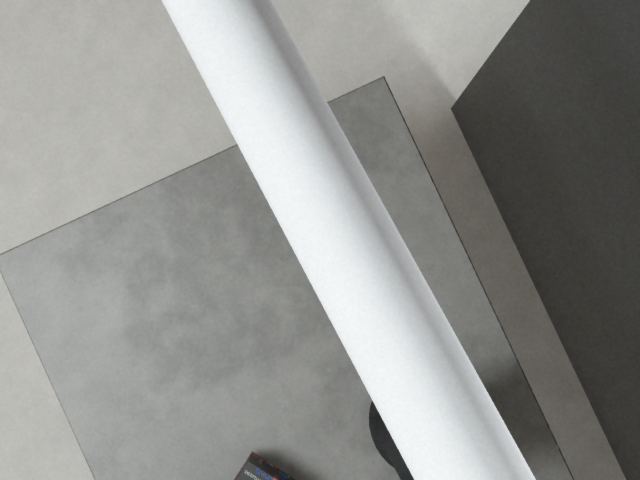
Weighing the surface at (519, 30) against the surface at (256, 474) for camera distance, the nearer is the surface at (256, 474).
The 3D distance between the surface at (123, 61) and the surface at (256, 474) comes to 1.19 m.
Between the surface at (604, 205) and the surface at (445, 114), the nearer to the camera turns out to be the surface at (604, 205).
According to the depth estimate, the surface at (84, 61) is 2.25 m from the camera.
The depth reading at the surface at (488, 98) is 1.87 m.
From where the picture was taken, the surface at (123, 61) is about 2.25 m away.
